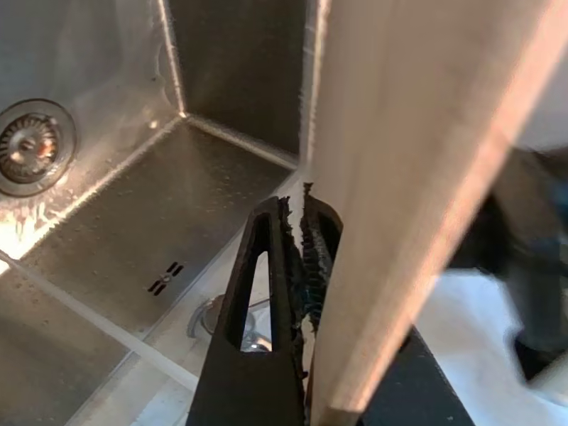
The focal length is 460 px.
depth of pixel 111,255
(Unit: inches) Looks like 21.7 in.
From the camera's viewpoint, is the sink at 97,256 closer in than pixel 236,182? Yep.
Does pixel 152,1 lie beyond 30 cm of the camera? Yep.
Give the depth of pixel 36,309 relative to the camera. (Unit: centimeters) I'd estimate 49.8 cm.
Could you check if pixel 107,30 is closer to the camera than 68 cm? Yep.
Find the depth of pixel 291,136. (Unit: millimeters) Approximately 635 mm.
